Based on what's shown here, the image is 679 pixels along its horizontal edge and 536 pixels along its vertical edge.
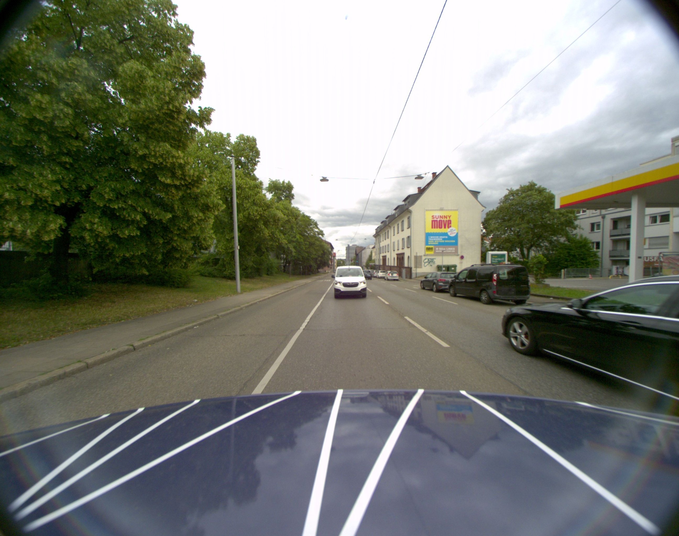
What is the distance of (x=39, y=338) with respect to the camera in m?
5.26

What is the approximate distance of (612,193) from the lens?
35.8 feet

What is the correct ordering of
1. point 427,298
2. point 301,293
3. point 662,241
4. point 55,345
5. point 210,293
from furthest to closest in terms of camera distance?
point 662,241, point 301,293, point 210,293, point 427,298, point 55,345

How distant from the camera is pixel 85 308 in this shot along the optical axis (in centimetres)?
775

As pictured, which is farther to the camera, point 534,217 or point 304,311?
point 534,217

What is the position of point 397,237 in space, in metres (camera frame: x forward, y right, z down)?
(45.89, 10.87, -6.35)

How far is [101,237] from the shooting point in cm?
619

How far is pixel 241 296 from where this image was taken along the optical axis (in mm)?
14306

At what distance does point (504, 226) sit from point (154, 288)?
39708 mm

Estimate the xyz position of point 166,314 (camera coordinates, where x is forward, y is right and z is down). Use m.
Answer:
(8.61, -6.28, 1.57)

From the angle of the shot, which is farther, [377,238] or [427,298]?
[377,238]

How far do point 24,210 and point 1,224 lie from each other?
48cm

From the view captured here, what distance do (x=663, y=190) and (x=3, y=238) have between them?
22724 mm

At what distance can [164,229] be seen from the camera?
8.65m

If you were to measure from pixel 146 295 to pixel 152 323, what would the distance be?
16.2ft

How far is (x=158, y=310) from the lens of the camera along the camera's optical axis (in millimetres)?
8678

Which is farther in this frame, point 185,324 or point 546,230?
point 546,230

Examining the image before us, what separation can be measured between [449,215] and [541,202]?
10.9 meters

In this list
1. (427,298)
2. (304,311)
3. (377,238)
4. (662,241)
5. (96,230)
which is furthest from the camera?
(377,238)

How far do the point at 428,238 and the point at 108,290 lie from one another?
34610 millimetres

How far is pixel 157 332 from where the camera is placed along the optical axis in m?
6.26

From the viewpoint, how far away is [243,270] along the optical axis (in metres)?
24.5

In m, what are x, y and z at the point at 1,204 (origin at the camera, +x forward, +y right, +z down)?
(4.60, -6.55, -1.28)
